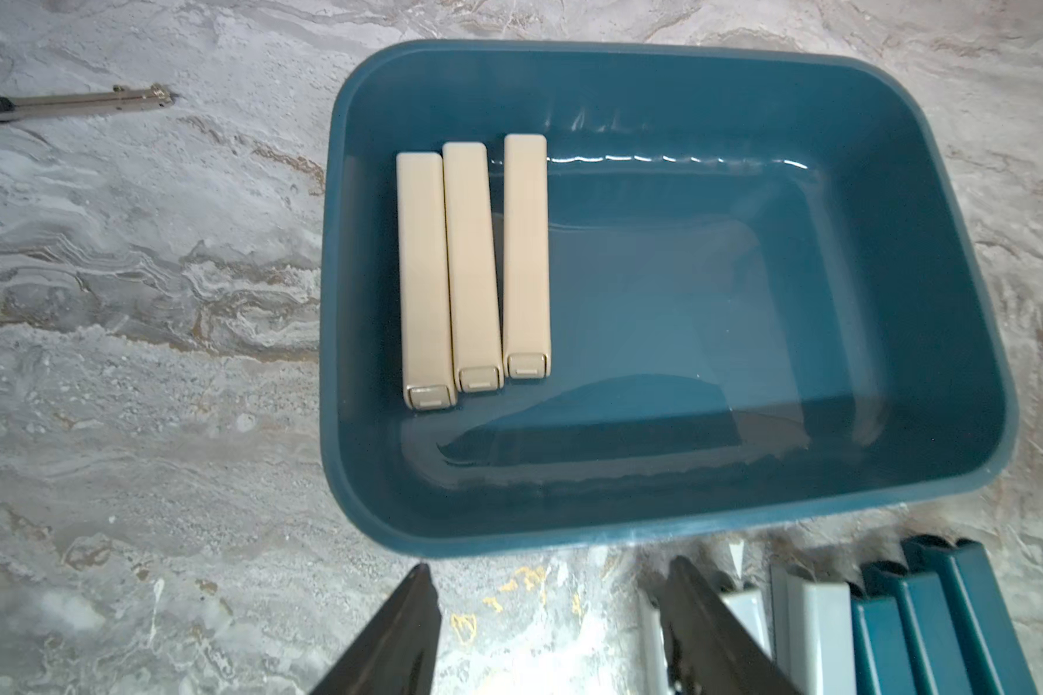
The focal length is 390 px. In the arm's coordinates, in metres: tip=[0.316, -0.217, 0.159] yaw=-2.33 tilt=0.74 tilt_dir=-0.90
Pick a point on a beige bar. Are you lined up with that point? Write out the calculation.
Beige bar: pixel (477, 350)
Where the gripper would land, going straight down: (530, 526)
Gap right in the picture ≈ -0.028 m
Gap up in the picture ≈ 0.079 m
Picture right, in the arm's axes = (cos(yaw), sin(yaw)) = (cos(-2.33), sin(-2.33)) = (-0.688, -0.725)
Picture up, in the arm's axes = (-sin(yaw), cos(yaw)) = (0.725, -0.688)
Move = gap right · picture right + gap up · picture up = -0.028 · (-0.688, -0.725) + 0.079 · (0.725, -0.688) = (0.077, -0.034) m
New position = tip + move = (0.316, -0.217) + (0.077, -0.034) = (0.393, -0.251) m
Length of the move = √(0.077² + (-0.034)²) = 0.084 m
Lined up (within 0.02 m)? 0.084 ≥ 0.02, so no
